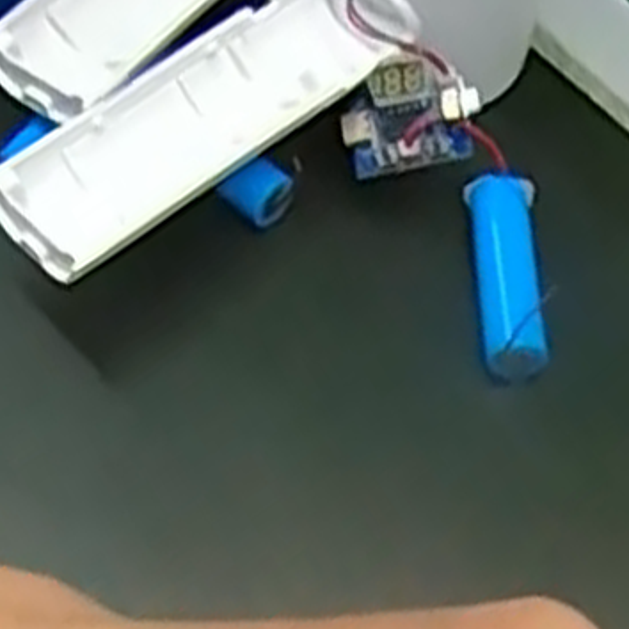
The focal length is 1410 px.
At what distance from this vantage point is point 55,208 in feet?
1.079

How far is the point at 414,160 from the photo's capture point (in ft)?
1.126

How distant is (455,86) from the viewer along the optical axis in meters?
0.344

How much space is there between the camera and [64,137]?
0.328m

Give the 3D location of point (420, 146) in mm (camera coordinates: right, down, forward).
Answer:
(25, -40, 343)

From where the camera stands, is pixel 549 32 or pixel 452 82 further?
pixel 549 32

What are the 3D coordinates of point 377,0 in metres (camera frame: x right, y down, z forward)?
(0.015, -0.075, 0.347)

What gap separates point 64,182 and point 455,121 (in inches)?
3.69

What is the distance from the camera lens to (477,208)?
1.141ft

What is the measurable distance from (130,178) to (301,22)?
61 mm

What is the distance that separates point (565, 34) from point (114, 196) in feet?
0.435

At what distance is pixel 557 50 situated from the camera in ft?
1.284

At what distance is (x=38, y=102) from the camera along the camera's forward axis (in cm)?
34.3

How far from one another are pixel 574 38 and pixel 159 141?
120 millimetres

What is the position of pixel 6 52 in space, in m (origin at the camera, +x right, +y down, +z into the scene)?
(-0.073, -0.062, 0.342)

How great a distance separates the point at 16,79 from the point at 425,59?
0.319 feet

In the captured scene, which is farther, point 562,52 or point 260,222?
point 562,52

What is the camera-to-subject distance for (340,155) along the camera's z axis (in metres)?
0.352

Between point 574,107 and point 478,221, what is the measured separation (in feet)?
0.192

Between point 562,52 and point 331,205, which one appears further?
point 562,52

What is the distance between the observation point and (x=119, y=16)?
358mm
